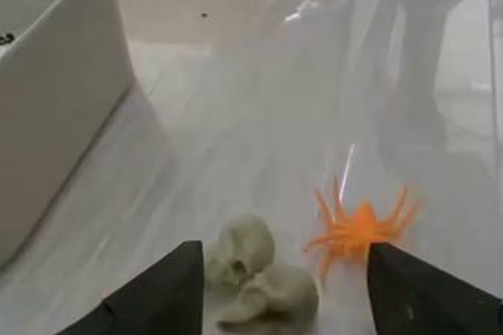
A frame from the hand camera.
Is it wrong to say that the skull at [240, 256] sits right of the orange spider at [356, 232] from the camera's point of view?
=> Yes
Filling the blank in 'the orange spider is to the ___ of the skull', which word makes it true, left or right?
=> Right
